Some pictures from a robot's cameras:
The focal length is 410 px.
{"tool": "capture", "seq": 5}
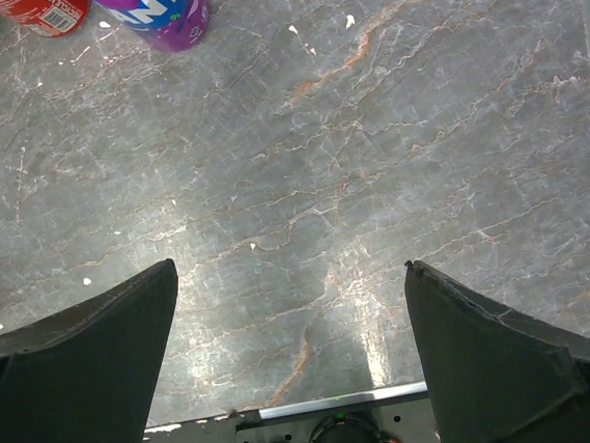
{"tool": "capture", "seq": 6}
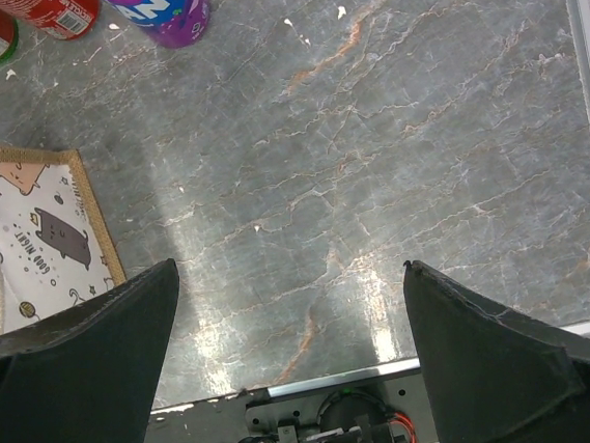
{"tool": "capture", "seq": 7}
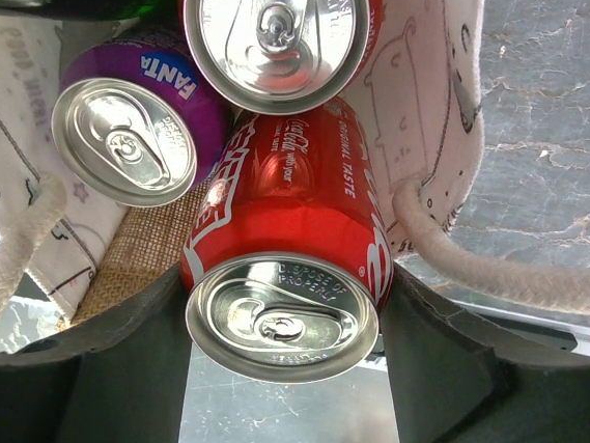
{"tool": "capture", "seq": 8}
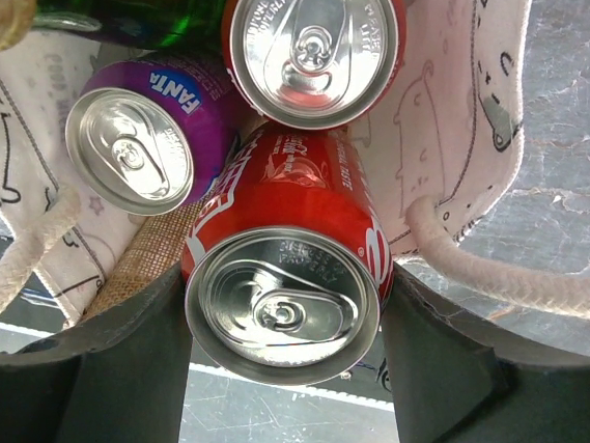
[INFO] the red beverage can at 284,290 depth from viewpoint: 107 mm
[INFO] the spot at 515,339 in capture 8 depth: 77 mm
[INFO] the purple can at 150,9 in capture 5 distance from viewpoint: 258 mm
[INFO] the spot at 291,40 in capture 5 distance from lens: 339 mm
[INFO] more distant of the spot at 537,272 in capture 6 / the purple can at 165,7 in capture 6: The spot at 537,272 in capture 6
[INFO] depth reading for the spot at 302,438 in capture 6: 378 mm
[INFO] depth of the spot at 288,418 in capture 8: 459 mm
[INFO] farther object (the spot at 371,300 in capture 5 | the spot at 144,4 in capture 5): The spot at 371,300 in capture 5
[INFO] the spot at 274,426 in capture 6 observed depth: 380 mm
